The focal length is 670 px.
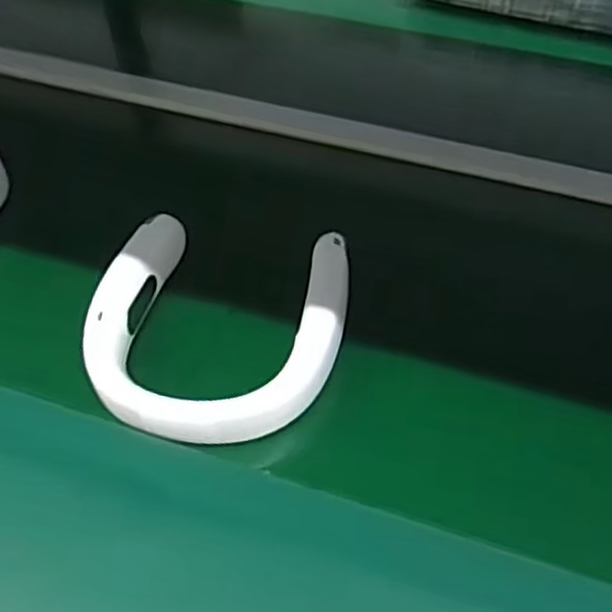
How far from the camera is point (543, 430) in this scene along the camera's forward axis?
1.06m

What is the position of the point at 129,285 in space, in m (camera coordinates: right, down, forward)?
(-0.140, -0.018, 0.562)

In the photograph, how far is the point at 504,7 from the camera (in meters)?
0.97

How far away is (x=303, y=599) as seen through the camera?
17.45 inches

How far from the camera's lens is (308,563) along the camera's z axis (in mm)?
452

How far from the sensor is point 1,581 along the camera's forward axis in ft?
1.57

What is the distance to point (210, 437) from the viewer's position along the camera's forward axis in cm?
48.8

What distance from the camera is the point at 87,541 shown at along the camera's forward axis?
479 millimetres

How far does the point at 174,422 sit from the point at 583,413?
31.20 inches

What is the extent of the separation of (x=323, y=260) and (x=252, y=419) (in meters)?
0.15

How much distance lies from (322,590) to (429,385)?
1.455ft

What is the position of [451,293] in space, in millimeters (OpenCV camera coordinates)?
(185, -16, 836)

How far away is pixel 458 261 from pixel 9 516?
54.5 cm

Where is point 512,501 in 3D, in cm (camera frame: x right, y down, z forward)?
(33.5, 31.5, 106.8)

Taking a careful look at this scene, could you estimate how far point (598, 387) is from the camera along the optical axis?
108.9 centimetres

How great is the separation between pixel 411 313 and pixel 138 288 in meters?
0.38

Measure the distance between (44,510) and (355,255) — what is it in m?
0.46

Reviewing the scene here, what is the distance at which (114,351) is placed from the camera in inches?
20.51
